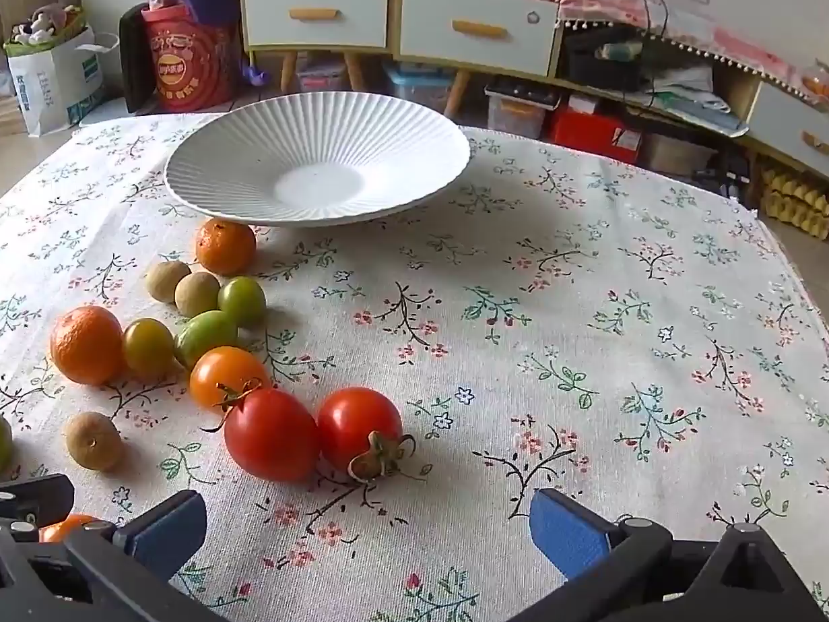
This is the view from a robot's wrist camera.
The position of the white ribbed plate at <306, 158>, relative to the floral cloth at <594, 328> in the camera's left/right, up/down and forward/back directions, is 0.18 metres left, 0.14 metres up and 0.10 metres forward.
To place the red tomato at <272, 437> at the floral cloth at <594, 328>, the robot would have to move it horizontally to the right in the image.
Sliding the red tomato at <272, 437> over to the floral cloth at <594, 328> would move it in the image in this vertical direction: up.
toward the red tomato at <272, 437>, the camera-relative depth direction for the white ribbed plate at <306, 158>: closer
